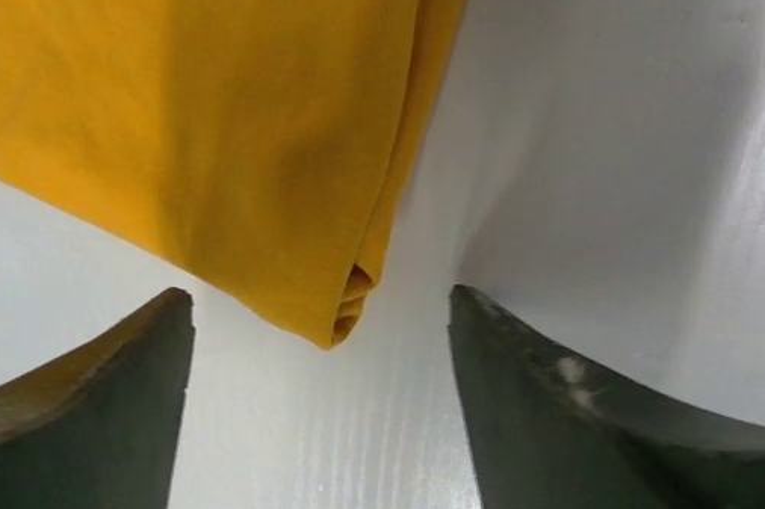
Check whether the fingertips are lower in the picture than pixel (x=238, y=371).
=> no
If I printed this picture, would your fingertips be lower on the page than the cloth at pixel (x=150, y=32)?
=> yes
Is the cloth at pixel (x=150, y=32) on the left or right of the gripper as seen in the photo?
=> left
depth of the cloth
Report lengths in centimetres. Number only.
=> 14.9
